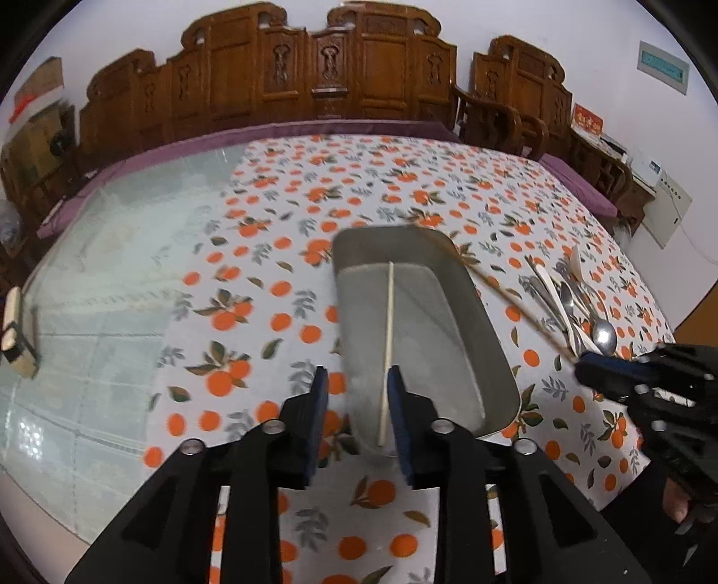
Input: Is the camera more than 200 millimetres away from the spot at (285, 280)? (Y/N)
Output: Y
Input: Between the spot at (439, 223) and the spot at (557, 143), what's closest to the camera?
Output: Pretty sure it's the spot at (439, 223).
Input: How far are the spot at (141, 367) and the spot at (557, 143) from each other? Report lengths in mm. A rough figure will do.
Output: That's roughly 1945 millimetres.
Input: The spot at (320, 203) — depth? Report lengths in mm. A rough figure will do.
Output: It's about 385 millimetres away.
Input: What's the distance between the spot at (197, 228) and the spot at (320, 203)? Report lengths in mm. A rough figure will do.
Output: Best guess: 191 millimetres.
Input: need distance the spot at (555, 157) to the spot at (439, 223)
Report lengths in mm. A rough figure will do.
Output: Roughly 1444 millimetres in a straight line.
